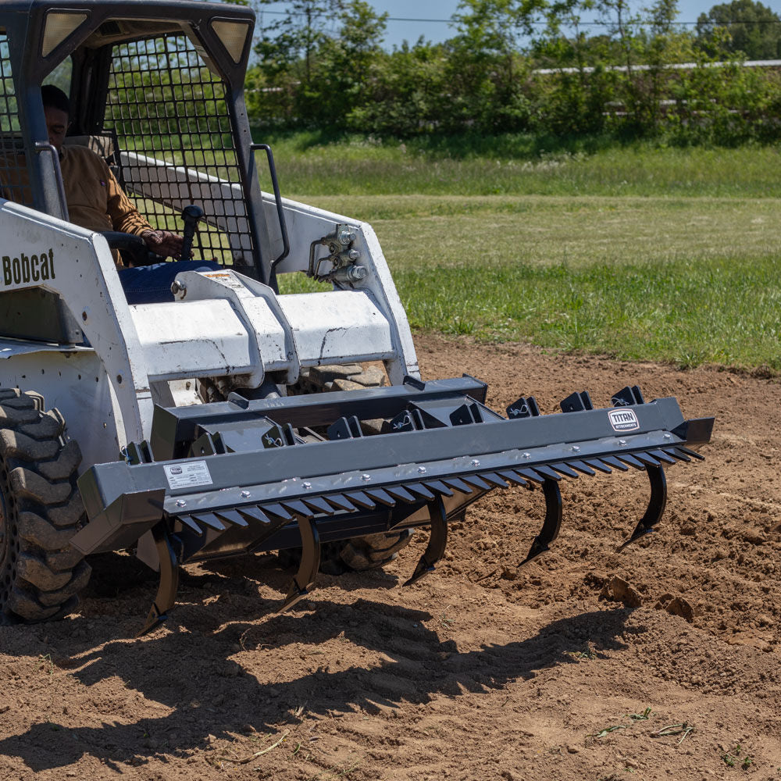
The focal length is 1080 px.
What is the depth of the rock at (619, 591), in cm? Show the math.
Opposite edges: (603, 587), (642, 603)
Physical span ≈ 17.8 cm
Span in the image = √((642 - 603)² + (603 - 587)²) = 42 px
Distance from the camera = focal length × physical span / span in the image = 1080 × 17.8 / 42 = 457.7 cm
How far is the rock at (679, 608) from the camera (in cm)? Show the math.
Opposite edges: (665, 606), (693, 618)
Physical span ≈ 12.3 cm
Span in the image = √((693 - 665)² + (618 - 606)²) = 30 px
Distance from the camera = focal length × physical span / span in the image = 1080 × 12.3 / 30 = 442.8 cm
